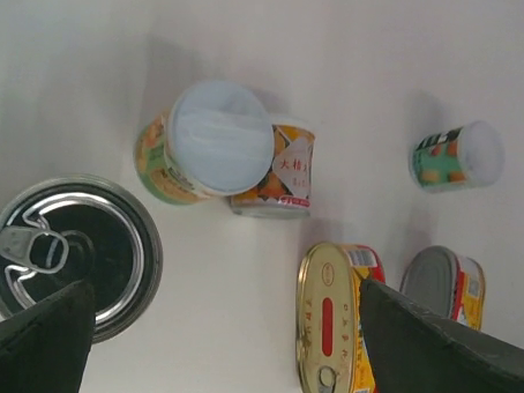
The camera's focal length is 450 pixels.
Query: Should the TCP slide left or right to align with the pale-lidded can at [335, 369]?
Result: right
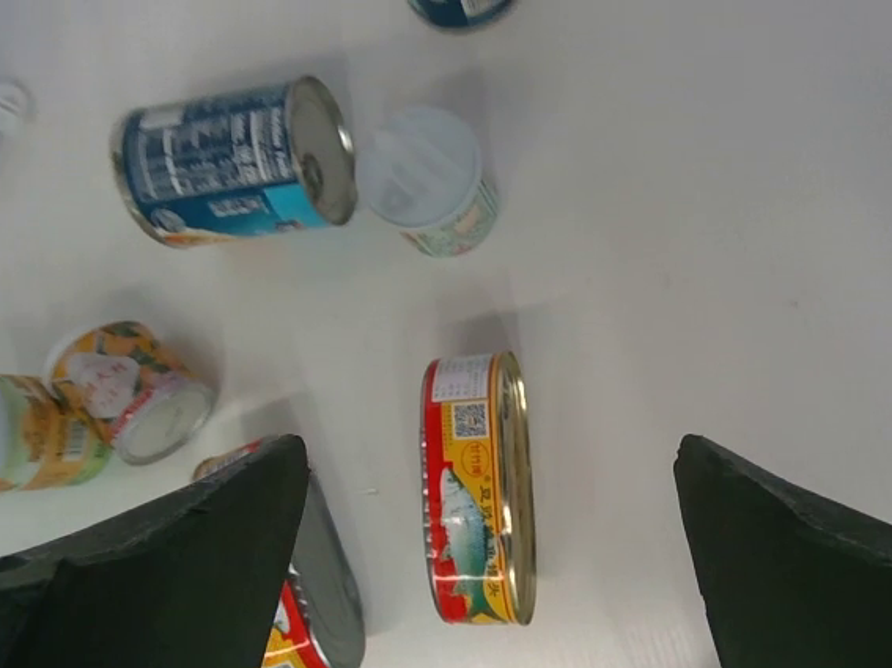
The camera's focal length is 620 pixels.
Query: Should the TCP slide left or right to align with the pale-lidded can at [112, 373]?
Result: left
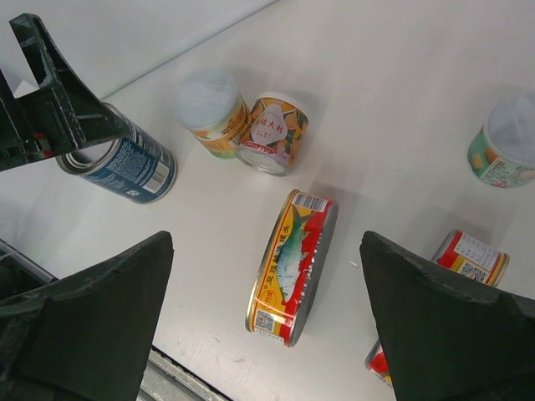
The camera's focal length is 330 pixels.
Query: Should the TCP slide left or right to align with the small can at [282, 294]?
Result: right
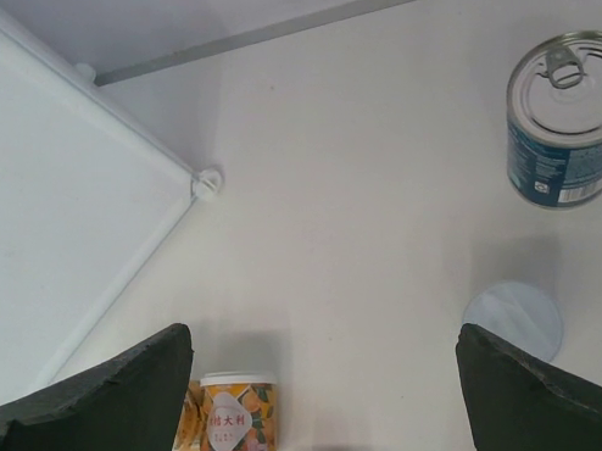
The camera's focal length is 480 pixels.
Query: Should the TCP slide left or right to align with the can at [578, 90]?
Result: right
